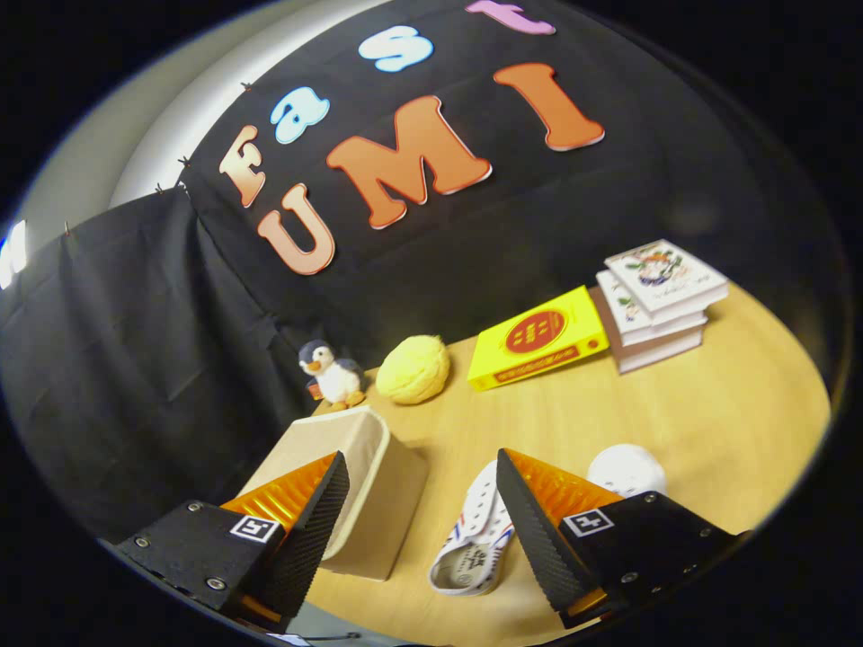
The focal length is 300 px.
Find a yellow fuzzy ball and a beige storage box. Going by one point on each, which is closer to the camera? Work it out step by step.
Yellow fuzzy ball: pixel (415, 367), depth ≈ 59.9 cm
Beige storage box: pixel (384, 465), depth ≈ 31.6 cm
Compare the depths: 31.6 < 59.9
Closer: beige storage box
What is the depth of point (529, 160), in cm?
53.7
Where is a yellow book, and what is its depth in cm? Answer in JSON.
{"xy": [556, 333], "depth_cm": 51.1}
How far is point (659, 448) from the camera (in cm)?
25.4
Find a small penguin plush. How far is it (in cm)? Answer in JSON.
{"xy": [335, 374], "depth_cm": 74.2}
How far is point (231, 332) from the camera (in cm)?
100.8
